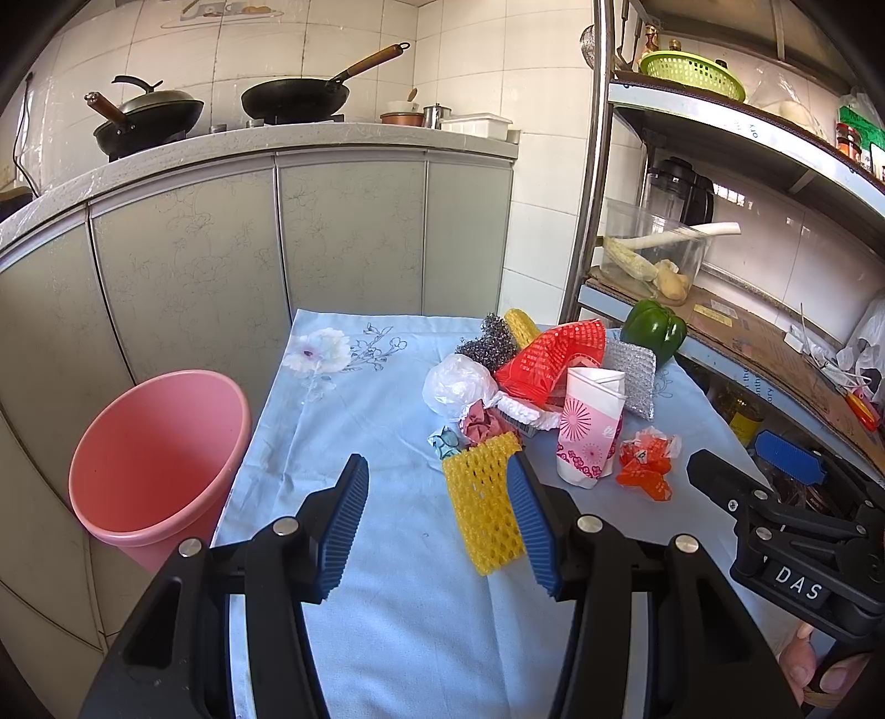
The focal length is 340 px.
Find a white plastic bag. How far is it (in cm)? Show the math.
Location: (459, 380)
Edge pixels: (432, 410), (485, 367)
Span in pixels = √((485 - 432)² + (410 - 367)²) = 68 px
True span ≈ 5.7 cm
Depth = focal length · true span / span in pixels = 340 · 5.7 / 68 = 28.5 cm
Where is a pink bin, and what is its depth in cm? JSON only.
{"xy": [155, 465], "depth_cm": 30.1}
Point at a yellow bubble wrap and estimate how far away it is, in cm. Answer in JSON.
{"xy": [474, 473], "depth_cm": 18.8}
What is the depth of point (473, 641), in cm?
14.6
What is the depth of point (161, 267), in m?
0.451
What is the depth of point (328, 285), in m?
0.743
